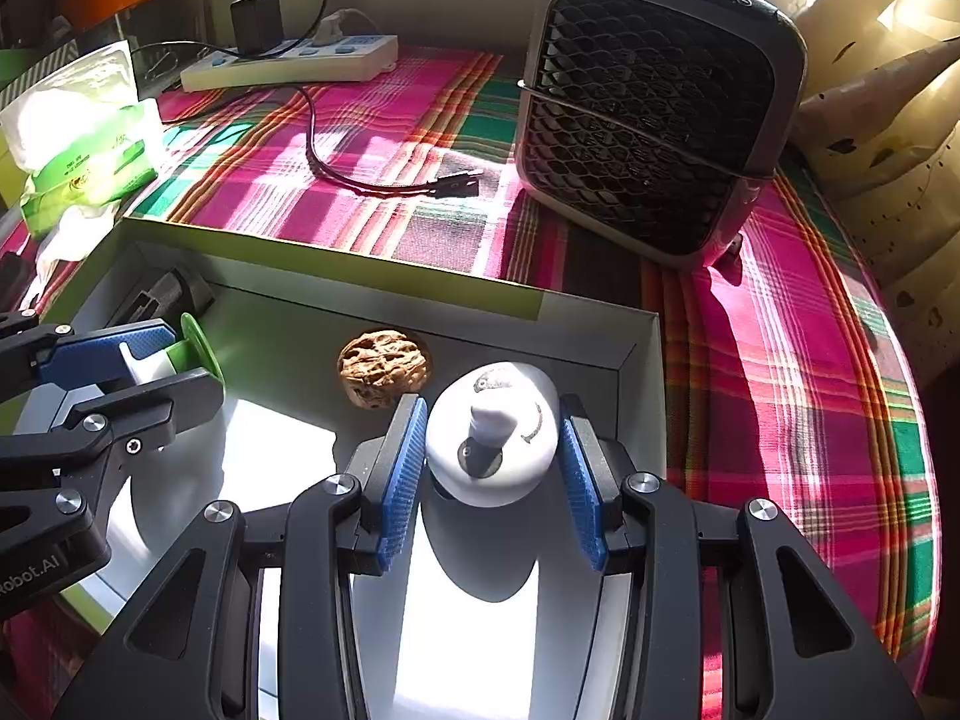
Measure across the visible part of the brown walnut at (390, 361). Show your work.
True size ≈ 2.8 cm
Endpoints: (345, 393), (419, 342)
Size in the image = sqrt((419 - 345)^2 + (393 - 342)^2) = 90 px
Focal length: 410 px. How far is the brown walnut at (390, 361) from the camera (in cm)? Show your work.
Distance = focal length * true size / size in the image = 410 * 2.8 / 90 = 12.8 cm
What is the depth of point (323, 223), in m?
0.187
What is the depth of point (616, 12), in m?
0.117
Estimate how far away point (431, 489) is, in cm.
11.6
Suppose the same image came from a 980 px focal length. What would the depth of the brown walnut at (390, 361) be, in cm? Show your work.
Distance = focal length * true size / size in the image = 980 * 2.8 / 90 = 30.5 cm
